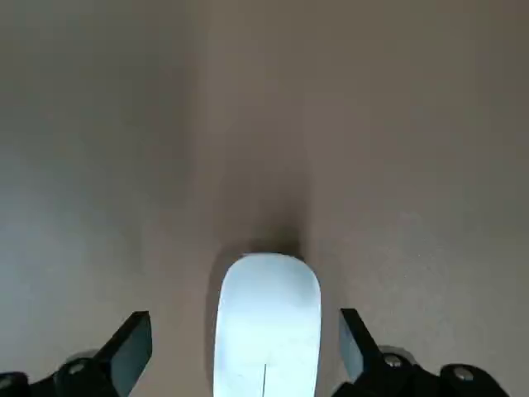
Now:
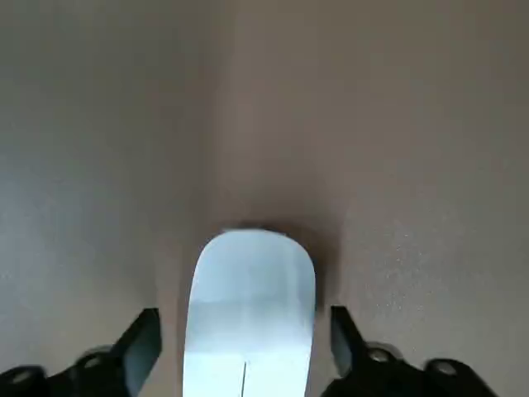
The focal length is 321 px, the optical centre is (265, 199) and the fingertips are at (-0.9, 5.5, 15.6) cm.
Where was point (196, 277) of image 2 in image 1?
[222, 297]
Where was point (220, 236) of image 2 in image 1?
[240, 260]
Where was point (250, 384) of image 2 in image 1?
[269, 382]
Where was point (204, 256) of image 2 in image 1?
[228, 278]
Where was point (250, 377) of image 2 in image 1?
[269, 376]
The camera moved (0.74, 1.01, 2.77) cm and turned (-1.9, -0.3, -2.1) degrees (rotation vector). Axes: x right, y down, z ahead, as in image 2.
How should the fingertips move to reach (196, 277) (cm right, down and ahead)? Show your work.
Same point in image 1: (222, 297)
Lens distortion: small
Without the rotation = (222, 297) rotated by (1.9, 0.3, 2.1) degrees = (221, 284)
Shift in x = 221 - 196 = 25 px
Pixels from centre = 221 - 265 = -44 px
Depth = (focal length · move right - pixels from centre · move ahead) / shift = (321 · 0.74 - (-44) · 2.77) / 25 = (237.54 - (-121.88)) / 25 = 359.42 / 25 = 14.4 cm
Right of the camera = (x - centre x) · depth / focal length = (196 - 265) · 14.4 / 321 = -3.1 cm
Down from the camera = (y - centre y) · depth / focal length = (277 - 199) · 14.4 / 321 = 3.5 cm
From the fingertips = (right, down, depth) - fingertips = (-3.1, 3.5, 14.4) - (-0.9, 5.5, 15.6) = (-2.2, -2.0, -1.2) cm
Between the fingers? no
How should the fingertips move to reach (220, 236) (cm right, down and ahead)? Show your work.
Same point in image 1: (240, 260)
Lens distortion: small
Without the rotation = (240, 260) rotated by (1.9, 0.3, 2.1) degrees = (240, 248)
Shift in x = 240 - 220 = 20 px
Pixels from centre = 240 - 265 = -25 px
Depth = (focal length · move right - pixels from centre · move ahead) / shift = (321 · 0.74 - (-25) · 2.77) / 20 = (237.54 - (-69.25)) / 20 = 306.79 / 20 = 15.3 cm
Right of the camera = (x - centre x) · depth / focal length = (220 - 265) · 15.3 / 321 = -2.1 cm
Down from the camera = (y - centre y) · depth / focal length = (236 - 199) · 15.3 / 321 = 1.8 cm
From the fingertips = (right, down, depth) - fingertips = (-2.1, 1.8, 15.3) - (-0.9, 5.5, 15.6) = (-1.2, -3.7, -0.3) cm
Between the fingers? no
